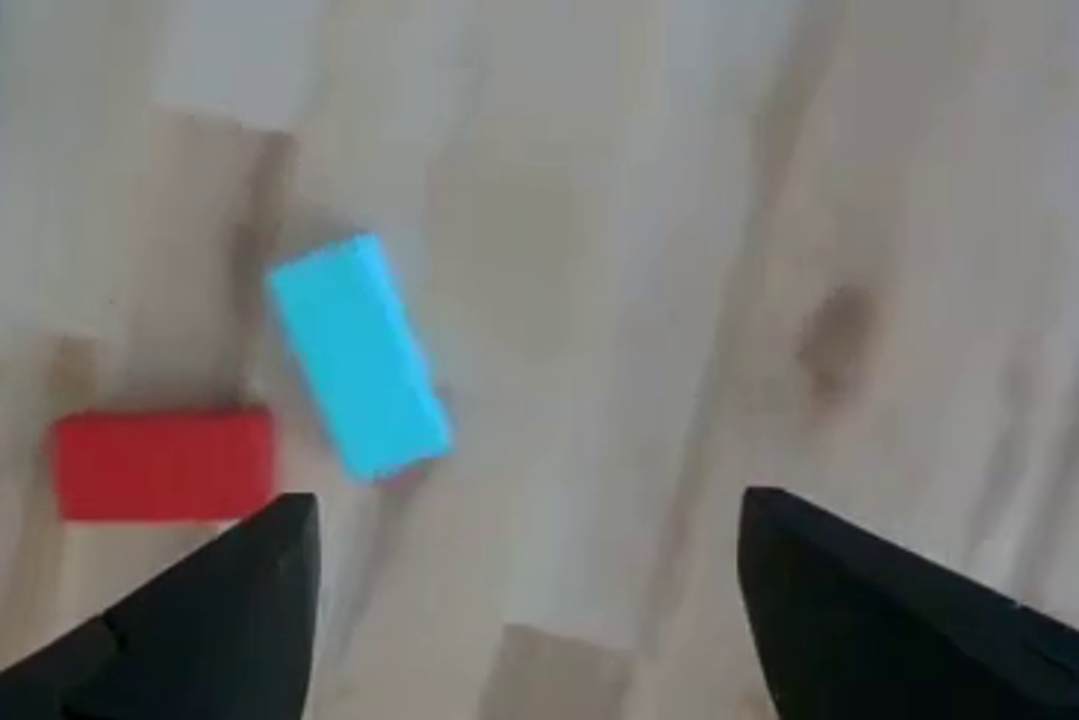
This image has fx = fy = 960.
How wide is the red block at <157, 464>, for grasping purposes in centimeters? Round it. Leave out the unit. 3
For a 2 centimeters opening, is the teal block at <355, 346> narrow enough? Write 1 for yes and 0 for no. 0
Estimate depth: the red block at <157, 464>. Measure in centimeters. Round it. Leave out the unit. 26
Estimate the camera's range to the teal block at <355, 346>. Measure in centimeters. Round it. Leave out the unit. 26
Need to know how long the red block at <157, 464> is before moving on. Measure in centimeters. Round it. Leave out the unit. 6
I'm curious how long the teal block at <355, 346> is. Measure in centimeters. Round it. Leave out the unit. 6
